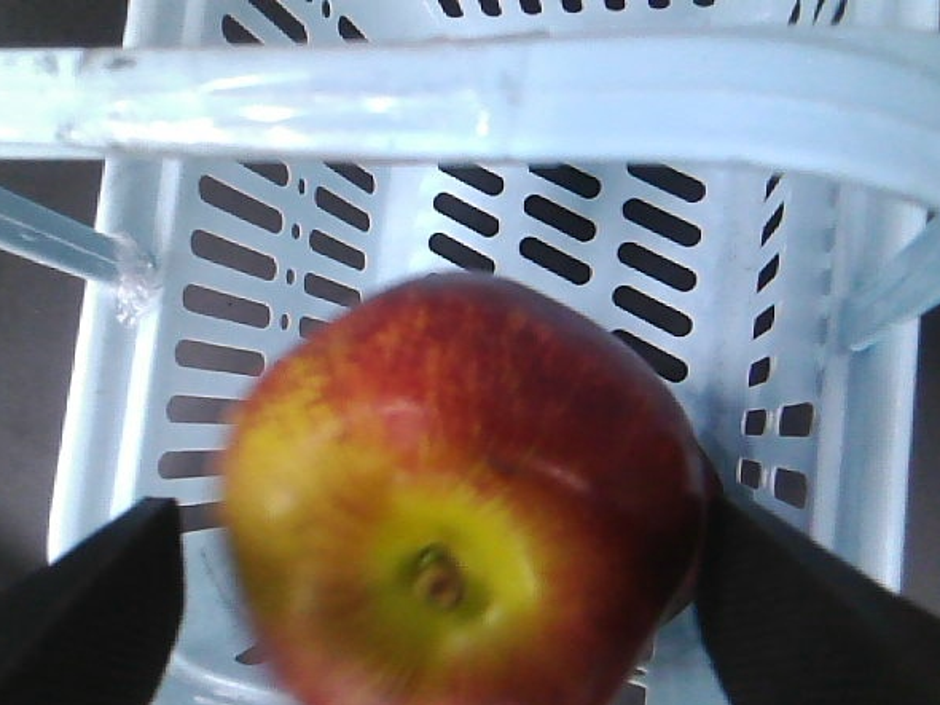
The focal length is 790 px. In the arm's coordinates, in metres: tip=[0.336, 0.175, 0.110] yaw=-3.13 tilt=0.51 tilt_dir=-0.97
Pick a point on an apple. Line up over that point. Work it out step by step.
Apple: at (467, 517)
Going straight down, the gripper lands at: (443, 561)
Gap right in the picture ≈ 0.007 m
Gap up in the picture ≈ 0.009 m
Picture right, in the arm's axes = (cos(yaw), sin(yaw)) = (cos(-3.13), sin(-3.13)) = (-1.000, -0.012)
Picture up, in the arm's axes = (-sin(yaw), cos(yaw)) = (0.012, -1.000)
Move = gap right × picture right + gap up × picture up = 0.007 × (-1.000, -0.012) + 0.009 × (0.012, -1.000) = (-0.007, -0.009) m
Target = tip + move = (0.336, 0.175) + (-0.007, -0.009) = (0.329, 0.166) m
Length of the move = √((-0.007)² + (-0.009)²) = 0.011 m
Already lined up (within 0.02 m)? 0.011 < 0.02, so yes
